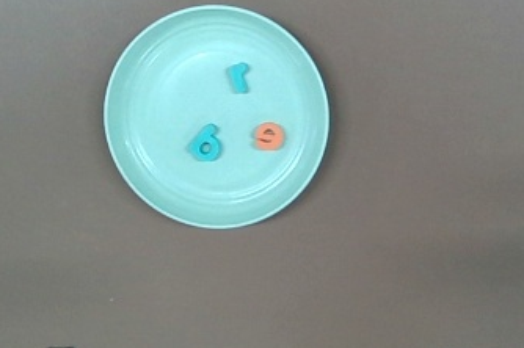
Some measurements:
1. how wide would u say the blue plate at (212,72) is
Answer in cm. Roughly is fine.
Somewhere near 20 centimetres.
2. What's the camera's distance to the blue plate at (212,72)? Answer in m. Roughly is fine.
Roughly 0.55 metres.
